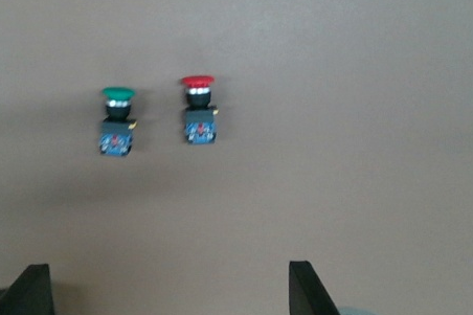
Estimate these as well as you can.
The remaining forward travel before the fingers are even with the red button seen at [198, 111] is 0.317 m.
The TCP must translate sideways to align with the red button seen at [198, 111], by 0.015 m to the right.
